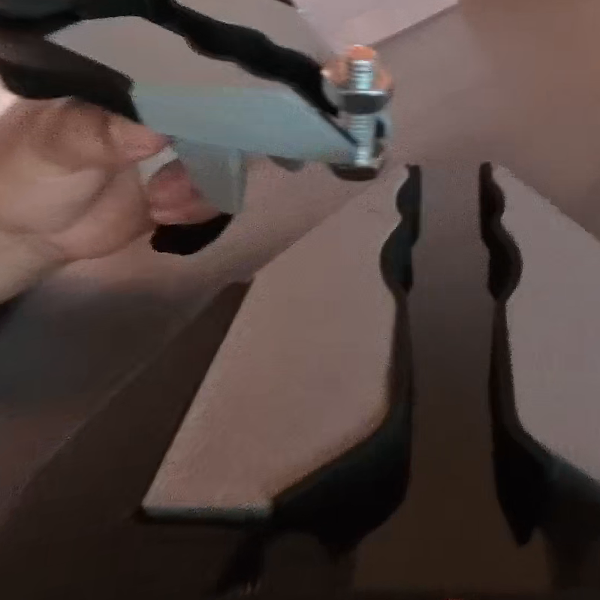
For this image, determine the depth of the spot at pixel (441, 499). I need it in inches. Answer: The camera is 8.1 in from the spot at pixel (441, 499).
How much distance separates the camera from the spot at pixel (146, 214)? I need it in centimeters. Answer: 29.2 cm or so.
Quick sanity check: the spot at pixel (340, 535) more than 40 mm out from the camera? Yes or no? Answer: Yes
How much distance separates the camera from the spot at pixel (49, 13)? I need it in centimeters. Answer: 20.7 cm or so.
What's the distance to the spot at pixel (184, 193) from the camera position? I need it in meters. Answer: I'd estimate 0.252 m.
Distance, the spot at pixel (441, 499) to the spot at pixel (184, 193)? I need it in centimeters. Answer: They're about 14.9 cm apart.
